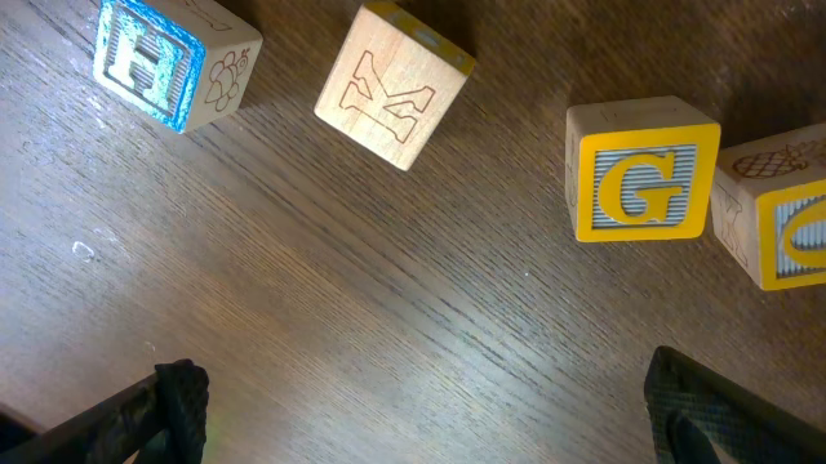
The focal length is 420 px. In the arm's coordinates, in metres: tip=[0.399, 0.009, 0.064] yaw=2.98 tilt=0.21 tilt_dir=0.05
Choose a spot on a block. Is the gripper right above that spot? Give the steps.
Block: pixel (400, 72)
Going straight down, the gripper lands at: (450, 234)
Gap right in the picture ≈ -0.012 m
Gap up in the picture ≈ 0.060 m
Picture right, in the arm's axes = (cos(yaw), sin(yaw)) = (cos(2.98), sin(2.98)) = (-0.987, 0.161)
Picture up, in the arm's axes = (-sin(yaw), cos(yaw)) = (-0.161, -0.987)
Move = gap right × picture right + gap up × picture up = -0.012 × (-0.987, 0.161) + 0.060 × (-0.161, -0.987) = (0.002, -0.061) m
Target = tip + move = (0.399, 0.009) + (0.002, -0.061) = (0.401, -0.052) m
Length of the move = √(0.002² + (-0.061)²) = 0.061 m
Lined up (within 0.02 m)? 0.061 ≥ 0.02, so no
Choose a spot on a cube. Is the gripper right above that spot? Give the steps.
Cube: pixel (640, 142)
Going straight down, the gripper lands at: (450, 234)
Gap right in the picture ≈ 0.047 m
Gap up in the picture ≈ 0.047 m
Picture right, in the arm's axes = (cos(yaw), sin(yaw)) = (cos(2.98), sin(2.98)) = (-0.987, 0.161)
Picture up, in the arm's axes = (-sin(yaw), cos(yaw)) = (-0.161, -0.987)
Move = gap right × picture right + gap up × picture up = 0.047 × (-0.987, 0.161) + 0.047 × (-0.161, -0.987) = (-0.054, -0.039) m
Target = tip + move = (0.399, 0.009) + (-0.054, -0.039) = (0.345, -0.030) m
Length of the move = √((-0.054)² + (-0.039)²) = 0.067 m
Lined up (within 0.02 m)? 0.067 ≥ 0.02, so no
